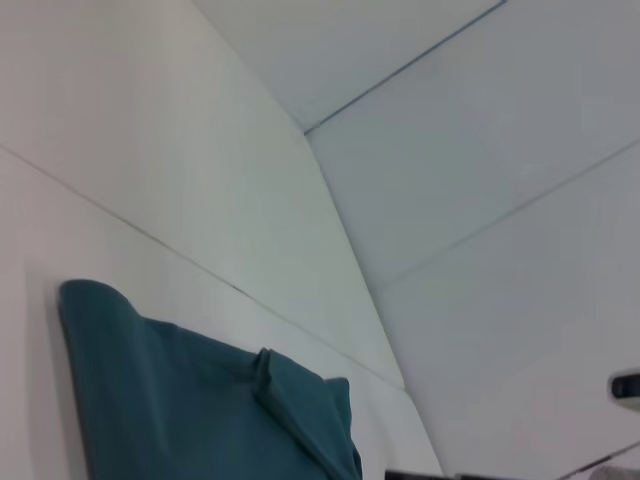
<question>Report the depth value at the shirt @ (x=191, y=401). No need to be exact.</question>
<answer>40 centimetres</answer>
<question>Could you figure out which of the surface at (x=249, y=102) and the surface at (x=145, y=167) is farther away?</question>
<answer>the surface at (x=249, y=102)</answer>
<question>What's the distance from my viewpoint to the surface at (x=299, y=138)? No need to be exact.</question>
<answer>116 centimetres</answer>
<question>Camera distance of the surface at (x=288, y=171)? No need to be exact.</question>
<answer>96 centimetres</answer>
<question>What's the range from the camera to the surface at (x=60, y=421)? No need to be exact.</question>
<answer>30 centimetres</answer>
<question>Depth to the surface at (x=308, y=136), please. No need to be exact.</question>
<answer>122 centimetres</answer>
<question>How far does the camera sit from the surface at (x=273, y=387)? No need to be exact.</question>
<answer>50 centimetres</answer>
